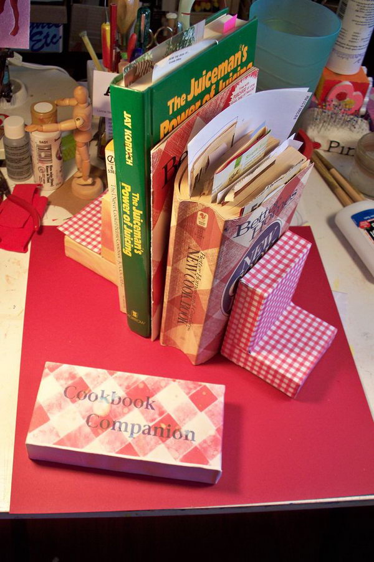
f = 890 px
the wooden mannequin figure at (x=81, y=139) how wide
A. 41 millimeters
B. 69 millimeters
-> B
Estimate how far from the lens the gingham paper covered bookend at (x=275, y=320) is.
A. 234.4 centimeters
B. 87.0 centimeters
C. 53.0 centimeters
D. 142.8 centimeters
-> B
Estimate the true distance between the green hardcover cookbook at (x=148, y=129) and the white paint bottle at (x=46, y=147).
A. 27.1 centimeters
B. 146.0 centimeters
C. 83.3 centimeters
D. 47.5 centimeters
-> A
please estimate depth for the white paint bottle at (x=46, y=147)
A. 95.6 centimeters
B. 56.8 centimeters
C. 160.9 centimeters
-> A
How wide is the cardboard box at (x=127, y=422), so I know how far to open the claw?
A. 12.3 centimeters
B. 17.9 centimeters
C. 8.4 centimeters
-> C
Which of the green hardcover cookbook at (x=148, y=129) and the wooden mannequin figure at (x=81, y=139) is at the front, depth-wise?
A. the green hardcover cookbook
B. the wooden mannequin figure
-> A
